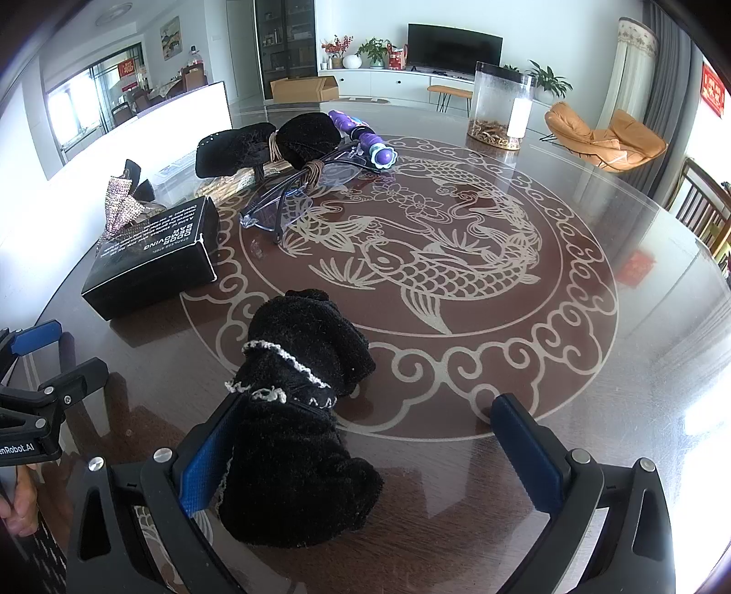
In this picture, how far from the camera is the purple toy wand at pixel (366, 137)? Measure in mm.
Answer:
244 millimeters
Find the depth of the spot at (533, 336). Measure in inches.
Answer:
5.4 inches
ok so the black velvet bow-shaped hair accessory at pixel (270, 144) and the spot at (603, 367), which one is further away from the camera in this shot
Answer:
the black velvet bow-shaped hair accessory at pixel (270, 144)
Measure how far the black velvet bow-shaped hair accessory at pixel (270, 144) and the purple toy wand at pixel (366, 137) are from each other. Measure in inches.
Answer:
4.0 inches
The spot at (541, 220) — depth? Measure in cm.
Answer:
20.5 centimeters
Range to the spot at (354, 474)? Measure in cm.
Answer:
7.3 centimeters
